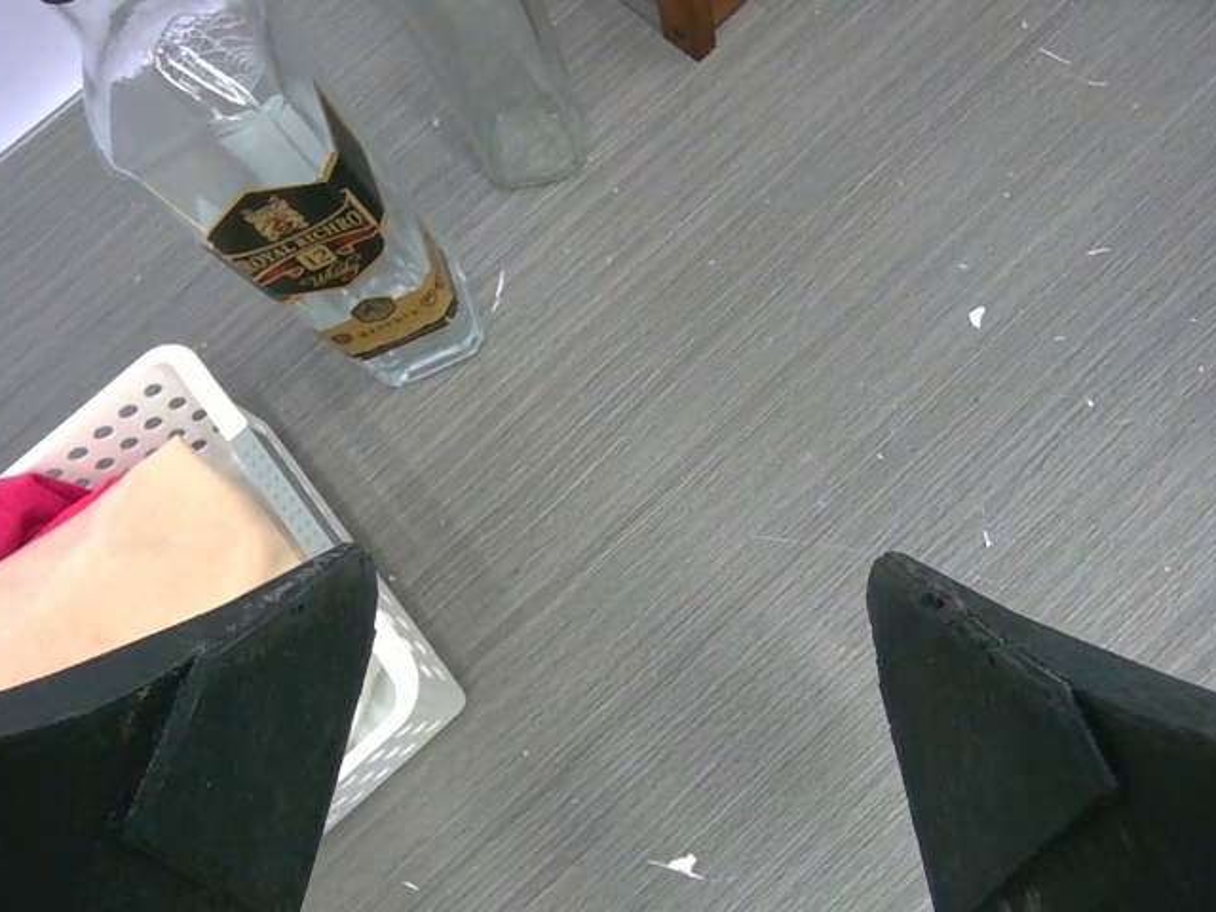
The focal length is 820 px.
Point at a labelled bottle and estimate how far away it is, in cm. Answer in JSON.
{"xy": [221, 128], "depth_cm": 25.4}
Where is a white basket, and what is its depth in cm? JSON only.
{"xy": [166, 399], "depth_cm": 38.4}
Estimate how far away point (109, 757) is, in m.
0.07
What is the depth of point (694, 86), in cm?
45.3
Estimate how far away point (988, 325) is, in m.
0.38
